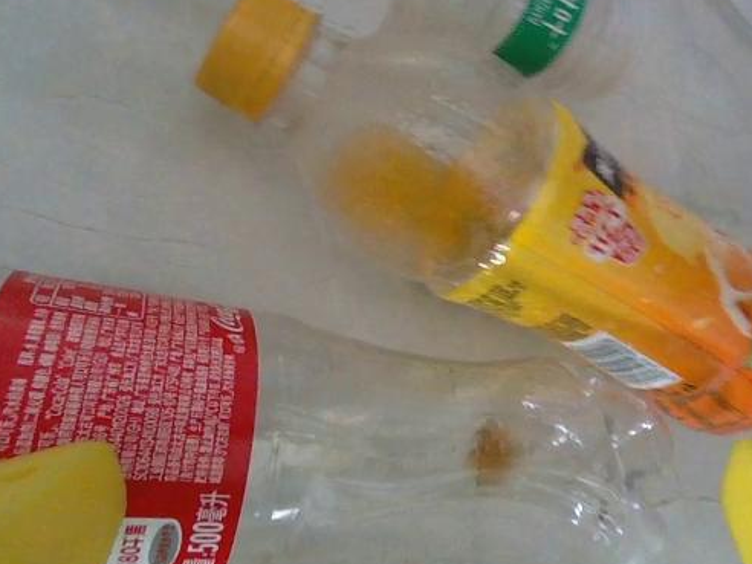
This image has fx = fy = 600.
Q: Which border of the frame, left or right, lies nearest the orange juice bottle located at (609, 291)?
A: right
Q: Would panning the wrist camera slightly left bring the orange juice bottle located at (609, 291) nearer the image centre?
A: no
